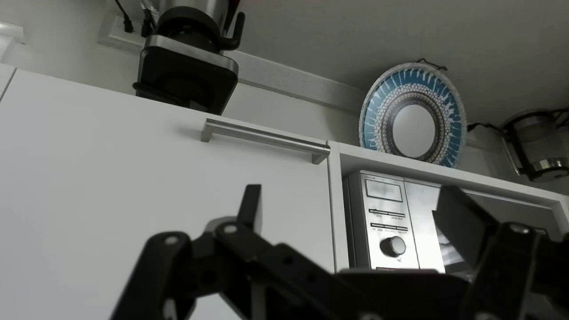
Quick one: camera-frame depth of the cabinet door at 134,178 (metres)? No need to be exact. 0.40 metres
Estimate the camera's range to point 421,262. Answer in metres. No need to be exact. 0.51 metres
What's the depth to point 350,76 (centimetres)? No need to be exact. 109 centimetres
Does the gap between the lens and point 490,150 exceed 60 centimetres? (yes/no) yes
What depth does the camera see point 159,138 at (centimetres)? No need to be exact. 44 centimetres
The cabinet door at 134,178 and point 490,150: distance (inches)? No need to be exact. 56 inches
